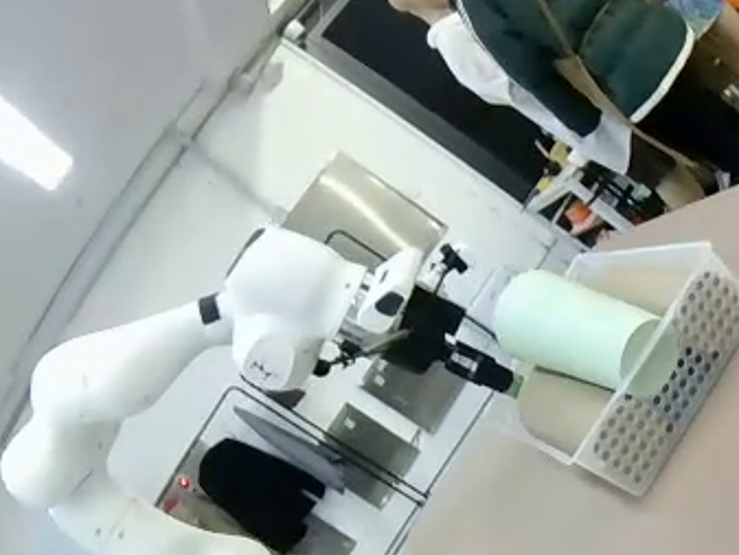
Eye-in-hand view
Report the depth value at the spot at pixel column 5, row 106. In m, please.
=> 2.719 m.
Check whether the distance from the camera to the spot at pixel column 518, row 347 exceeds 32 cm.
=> Yes.
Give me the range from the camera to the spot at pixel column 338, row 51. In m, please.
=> 4.738 m.
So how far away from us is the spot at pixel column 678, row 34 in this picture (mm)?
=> 2061 mm.
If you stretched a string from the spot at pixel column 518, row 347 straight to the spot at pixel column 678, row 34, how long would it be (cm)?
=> 172.4 cm.
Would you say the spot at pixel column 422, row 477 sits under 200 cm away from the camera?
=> No.
